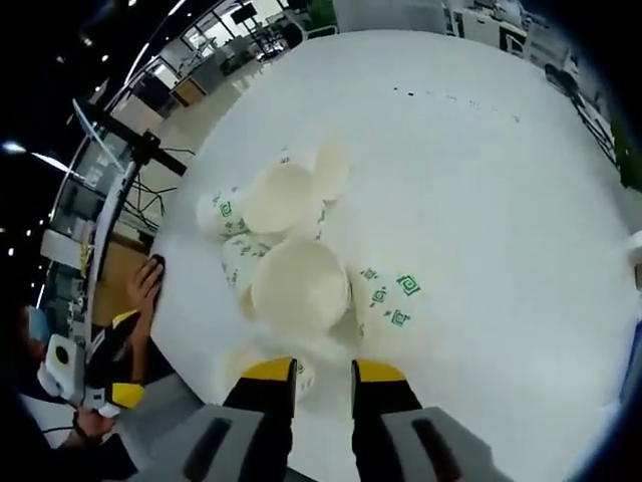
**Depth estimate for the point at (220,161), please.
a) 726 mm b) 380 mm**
b

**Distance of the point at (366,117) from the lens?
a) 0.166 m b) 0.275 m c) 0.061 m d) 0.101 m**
b

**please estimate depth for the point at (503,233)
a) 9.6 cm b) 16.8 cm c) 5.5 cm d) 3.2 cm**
b

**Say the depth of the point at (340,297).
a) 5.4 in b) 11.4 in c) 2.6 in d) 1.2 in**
a

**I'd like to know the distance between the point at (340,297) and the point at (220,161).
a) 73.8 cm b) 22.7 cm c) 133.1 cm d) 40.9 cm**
d

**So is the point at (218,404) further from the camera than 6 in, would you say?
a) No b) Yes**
b

